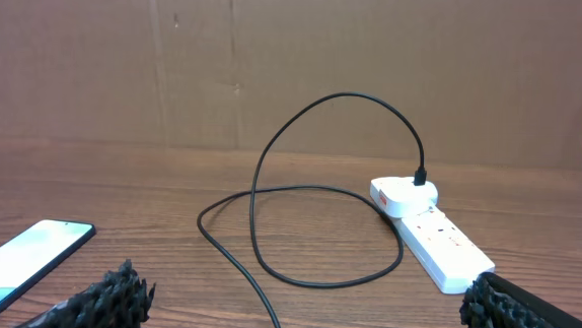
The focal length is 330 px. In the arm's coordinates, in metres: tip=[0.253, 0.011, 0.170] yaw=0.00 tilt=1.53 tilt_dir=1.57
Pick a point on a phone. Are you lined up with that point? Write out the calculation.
Phone: at (37, 250)
Going straight down, the gripper lands: below the image
Error right in the image: about -0.298 m
Error up in the image: about 0.205 m
Image right, in the arm's axes = (cos(yaw), sin(yaw)) = (cos(0.00), sin(0.00)) = (1.000, 0.000)
Image up, in the arm's axes = (-sin(yaw), cos(yaw)) = (0.000, 1.000)
Move = error right * image right + error up * image up = -0.298 * (1.000, 0.000) + 0.205 * (0.000, 1.000) = (-0.298, 0.205) m
New position = tip + move = (0.253, 0.011) + (-0.298, 0.205) = (-0.045, 0.216) m
Length of the move = sqrt((-0.298)^2 + 0.205^2) = 0.362 m
Lined up (within 0.02 m)? 0.362 >= 0.02, so no
